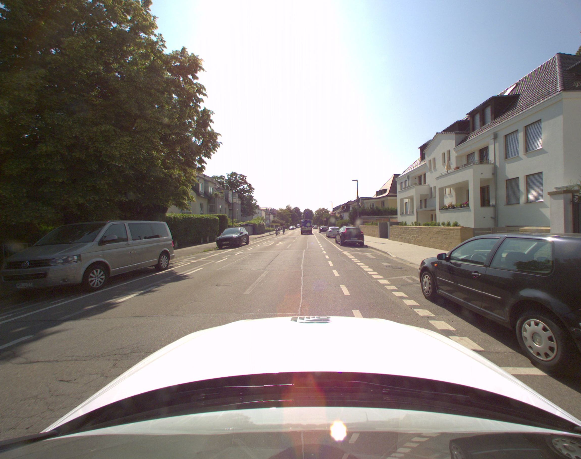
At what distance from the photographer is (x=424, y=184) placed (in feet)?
85.5

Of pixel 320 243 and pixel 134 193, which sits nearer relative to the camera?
pixel 134 193

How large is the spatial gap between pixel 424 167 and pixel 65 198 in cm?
2925

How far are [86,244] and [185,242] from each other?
51.1 ft

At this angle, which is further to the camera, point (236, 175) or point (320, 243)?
point (236, 175)

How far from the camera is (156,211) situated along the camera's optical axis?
18.0 metres

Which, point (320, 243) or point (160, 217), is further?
point (320, 243)

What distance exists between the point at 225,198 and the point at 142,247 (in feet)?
136

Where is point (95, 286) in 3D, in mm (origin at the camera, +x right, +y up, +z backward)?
(-5135, -1478, -6902)

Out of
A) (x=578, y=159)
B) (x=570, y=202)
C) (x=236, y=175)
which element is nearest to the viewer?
(x=570, y=202)

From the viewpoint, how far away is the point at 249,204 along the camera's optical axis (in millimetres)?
58968

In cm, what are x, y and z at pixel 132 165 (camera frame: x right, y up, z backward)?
(-660, 270, -1074)

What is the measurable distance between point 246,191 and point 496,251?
56.9 metres

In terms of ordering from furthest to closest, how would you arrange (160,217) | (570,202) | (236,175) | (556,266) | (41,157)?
(236,175)
(160,217)
(41,157)
(570,202)
(556,266)

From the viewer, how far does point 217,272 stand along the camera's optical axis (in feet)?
28.6

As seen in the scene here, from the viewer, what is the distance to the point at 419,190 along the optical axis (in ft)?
83.6

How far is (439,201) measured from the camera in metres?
20.9

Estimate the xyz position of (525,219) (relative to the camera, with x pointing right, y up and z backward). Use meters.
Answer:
(14.35, 0.61, -13.86)

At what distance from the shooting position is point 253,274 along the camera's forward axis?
26.1 feet

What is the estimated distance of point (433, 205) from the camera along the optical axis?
24689 millimetres

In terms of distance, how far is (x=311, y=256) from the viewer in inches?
473

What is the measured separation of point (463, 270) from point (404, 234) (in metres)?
15.7

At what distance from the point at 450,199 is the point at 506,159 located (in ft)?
21.8
